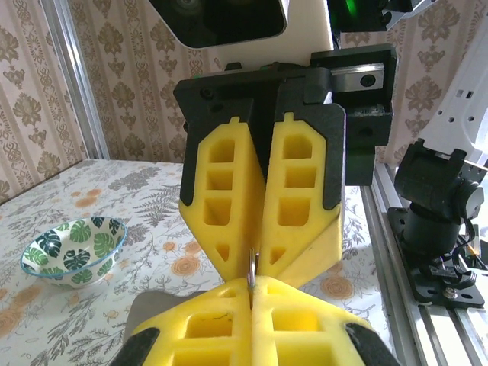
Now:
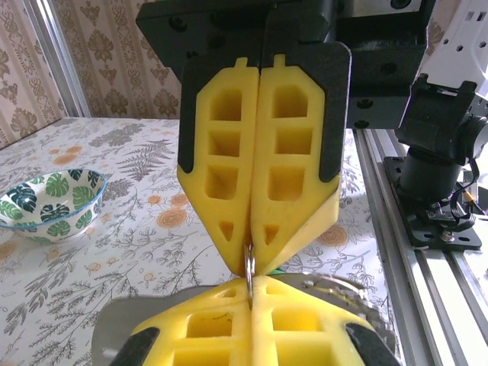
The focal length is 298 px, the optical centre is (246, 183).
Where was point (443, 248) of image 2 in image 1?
[446, 305]
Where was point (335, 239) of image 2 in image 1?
[341, 292]
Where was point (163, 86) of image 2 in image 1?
[179, 132]
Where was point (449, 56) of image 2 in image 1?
[443, 125]
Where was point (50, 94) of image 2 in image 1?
[74, 138]
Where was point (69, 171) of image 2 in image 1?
[92, 218]
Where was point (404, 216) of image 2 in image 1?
[408, 270]
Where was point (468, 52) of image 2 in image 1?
[459, 124]
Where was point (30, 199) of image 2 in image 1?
[55, 245]
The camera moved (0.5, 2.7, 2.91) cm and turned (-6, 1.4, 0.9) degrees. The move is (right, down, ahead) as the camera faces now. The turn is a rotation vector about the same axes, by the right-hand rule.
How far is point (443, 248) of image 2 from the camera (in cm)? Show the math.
Match in image 1: (446, 305)
Lens distortion: small
Corrected for the turn = (446, 305) rotated by (6, -1.4, -0.9) degrees = (430, 265)
Disparity in y = 265 - 248 = 17 px
Pixels from centre = 265 - 183 = 82 px
Depth = (focal length · move down - pixels from centre · move ahead) / disparity = (298 · 2.7 - 82 · 2.91) / 17 = (804.6 - 238.62) / 17 = 565.98 / 17 = 33.3 cm
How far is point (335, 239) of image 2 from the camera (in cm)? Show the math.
Match in image 1: (341, 292)
Lens distortion: small
Corrected for the turn = (341, 292) rotated by (6, -1.4, -0.9) degrees = (332, 256)
Disparity in y = 256 - 239 = 17 px
Pixels from centre = 256 - 183 = 73 px
Depth = (focal length · move down - pixels from centre · move ahead) / disparity = (298 · 2.7 - 73 · 2.91) / 17 = (804.6 - 212.43) / 17 = 592.17 / 17 = 34.8 cm
